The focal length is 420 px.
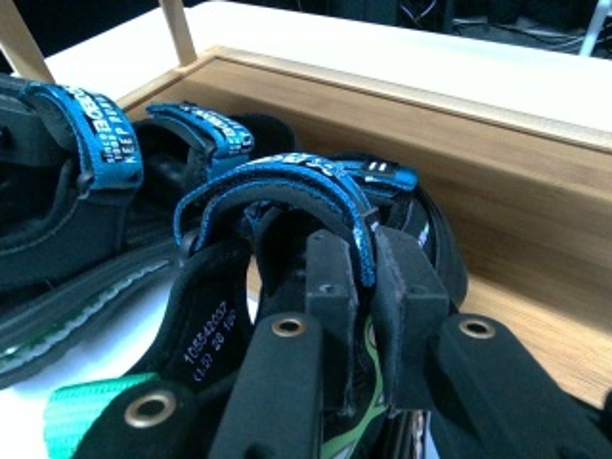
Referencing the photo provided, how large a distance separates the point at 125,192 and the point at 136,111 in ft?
0.785

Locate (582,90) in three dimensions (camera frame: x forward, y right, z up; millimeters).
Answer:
(327, 223, 112)

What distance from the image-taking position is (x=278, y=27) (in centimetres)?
48.6

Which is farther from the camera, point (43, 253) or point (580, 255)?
point (580, 255)

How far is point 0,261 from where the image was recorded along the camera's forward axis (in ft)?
0.486

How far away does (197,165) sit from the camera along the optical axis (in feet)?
0.572

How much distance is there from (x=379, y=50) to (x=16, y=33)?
0.305 metres

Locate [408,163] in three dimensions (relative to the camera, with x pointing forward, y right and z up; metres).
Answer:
(0.279, 0.069, 0.045)

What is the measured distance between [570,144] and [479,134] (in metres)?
0.060

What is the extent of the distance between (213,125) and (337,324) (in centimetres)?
13.5

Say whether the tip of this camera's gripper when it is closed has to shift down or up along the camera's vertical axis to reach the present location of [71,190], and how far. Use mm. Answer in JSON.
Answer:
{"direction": "up", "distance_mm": 21}

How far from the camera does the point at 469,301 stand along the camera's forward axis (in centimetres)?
20.1

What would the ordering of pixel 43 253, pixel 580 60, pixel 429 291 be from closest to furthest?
pixel 429 291
pixel 43 253
pixel 580 60

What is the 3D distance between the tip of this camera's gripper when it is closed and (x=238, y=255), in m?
0.030

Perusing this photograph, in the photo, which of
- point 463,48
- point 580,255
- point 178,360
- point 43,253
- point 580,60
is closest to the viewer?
point 178,360

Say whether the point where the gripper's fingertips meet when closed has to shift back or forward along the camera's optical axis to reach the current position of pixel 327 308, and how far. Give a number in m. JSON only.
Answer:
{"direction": "back", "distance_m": 0.041}

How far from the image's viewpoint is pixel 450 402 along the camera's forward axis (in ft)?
0.201

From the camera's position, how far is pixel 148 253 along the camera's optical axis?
0.606 ft

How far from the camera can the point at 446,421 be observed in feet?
0.209

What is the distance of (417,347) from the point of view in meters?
0.072

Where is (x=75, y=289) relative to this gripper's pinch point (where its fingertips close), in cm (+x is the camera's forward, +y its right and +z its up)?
(5.5, -10.4, -1.8)

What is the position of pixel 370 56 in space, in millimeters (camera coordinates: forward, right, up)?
(410, 64, 172)

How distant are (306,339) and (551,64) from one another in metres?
0.406

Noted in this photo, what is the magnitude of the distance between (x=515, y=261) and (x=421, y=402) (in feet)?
0.550

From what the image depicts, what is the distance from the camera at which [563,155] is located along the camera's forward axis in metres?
0.268

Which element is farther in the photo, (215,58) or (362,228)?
(215,58)
